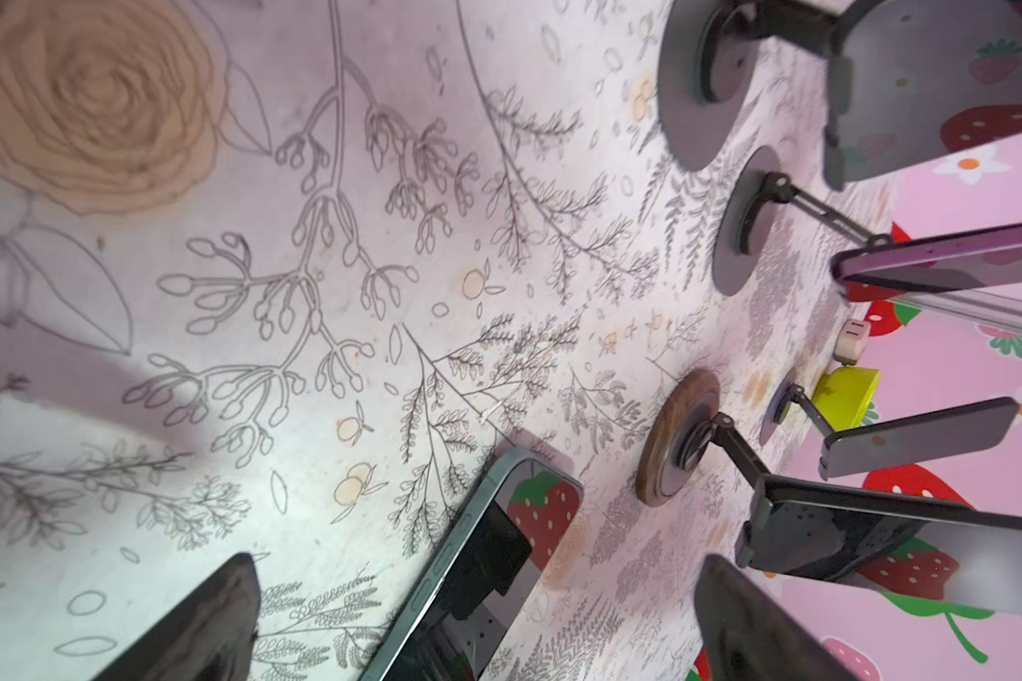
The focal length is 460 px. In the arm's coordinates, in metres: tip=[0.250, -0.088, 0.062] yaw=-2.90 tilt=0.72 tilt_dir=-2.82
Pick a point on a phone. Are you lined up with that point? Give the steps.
Phone: pixel (519, 513)
Going straight down, the gripper lands at: (345, 442)
Offset right in the image ~ 0.064 m
Offset up in the image ~ -0.060 m
Image right, in the arm's axes = (cos(yaw), sin(yaw)) = (cos(-2.90), sin(-2.90)) = (-0.971, -0.239)
Image up, in the arm's axes = (-sin(yaw), cos(yaw)) = (0.239, -0.971)
Move = offset right * image right + offset up * image up = 0.064 * (-0.971, -0.239) + (-0.060) * (0.239, -0.971) = (-0.076, 0.043) m
Goal = tip + move = (0.250, -0.088) + (-0.076, 0.043) = (0.174, -0.045) m
Distance to move = sqrt((-0.076)**2 + 0.043**2) = 0.087 m
Lined up (within 0.02 m)? 0.087 >= 0.02, so no
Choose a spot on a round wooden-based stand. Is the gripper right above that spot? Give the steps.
Round wooden-based stand: pixel (666, 467)
Going straight down, the gripper lands at: (345, 442)
Offset right in the image ~ 0.198 m
Offset up in the image ~ -0.115 m
Image right, in the arm's axes = (cos(yaw), sin(yaw)) = (cos(-2.90), sin(-2.90)) = (-0.971, -0.239)
Image up, in the arm's axes = (-sin(yaw), cos(yaw)) = (0.239, -0.971)
Move = offset right * image right + offset up * image up = 0.198 * (-0.971, -0.239) + (-0.115) * (0.239, -0.971) = (-0.220, 0.064) m
Goal = tip + move = (0.250, -0.088) + (-0.220, 0.064) = (0.030, -0.024) m
Distance to move = sqrt((-0.220)**2 + 0.064**2) = 0.229 m
Lined up (within 0.02 m)? 0.229 >= 0.02, so no
